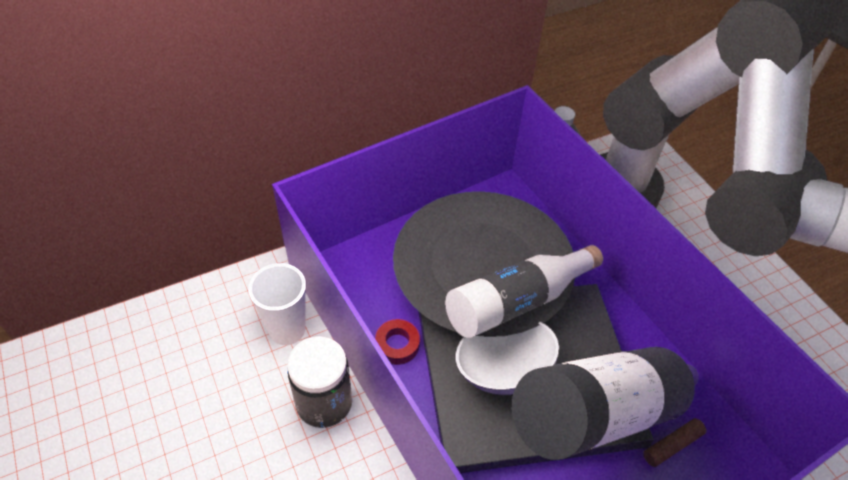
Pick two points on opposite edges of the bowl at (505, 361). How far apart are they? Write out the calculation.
Real size ≈ 12.1 cm
Endpoints: (461, 370), (557, 351)
Apparent size = √((557 - 461)² + (370 - 351)²) = 98 px
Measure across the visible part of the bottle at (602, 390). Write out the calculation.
Real size ≈ 8.2 cm
Endpoints: (591, 358), (619, 437)
Apparent size = √((619 - 591)² + (437 - 358)²) = 84 px
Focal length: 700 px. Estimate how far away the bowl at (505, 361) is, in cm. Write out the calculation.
Distance from the camera = focal length · real size / apparent size = 700 · 12.1 / 98 = 86.4 cm
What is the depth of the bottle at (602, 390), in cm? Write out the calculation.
Distance from the camera = focal length · real size / apparent size = 700 · 8.2 / 84 = 68.3 cm
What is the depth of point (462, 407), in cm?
85.6
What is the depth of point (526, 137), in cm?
106.9
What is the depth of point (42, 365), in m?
0.905
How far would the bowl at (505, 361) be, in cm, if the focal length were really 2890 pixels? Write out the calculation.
Distance from the camera = focal length · real size / apparent size = 2890 · 12.1 / 98 = 356.8 cm
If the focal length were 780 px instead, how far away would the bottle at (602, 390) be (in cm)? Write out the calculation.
Distance from the camera = focal length · real size / apparent size = 780 · 8.2 / 84 = 76.1 cm
